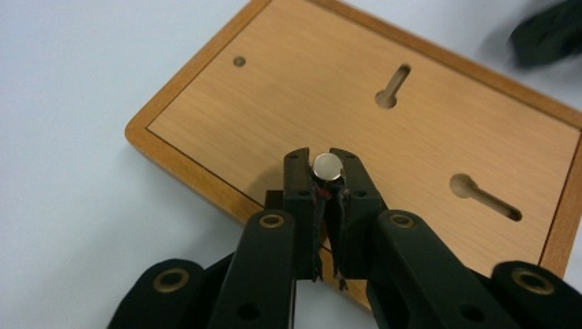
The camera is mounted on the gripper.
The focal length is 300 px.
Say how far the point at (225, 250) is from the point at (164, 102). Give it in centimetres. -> 8 cm
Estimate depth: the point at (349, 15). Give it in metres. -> 0.16 m
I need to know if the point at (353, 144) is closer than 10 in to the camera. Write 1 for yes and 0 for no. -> 1
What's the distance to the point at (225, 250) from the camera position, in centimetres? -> 14 cm
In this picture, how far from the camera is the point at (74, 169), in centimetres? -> 15 cm
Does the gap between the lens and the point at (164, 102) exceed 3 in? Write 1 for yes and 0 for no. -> 1
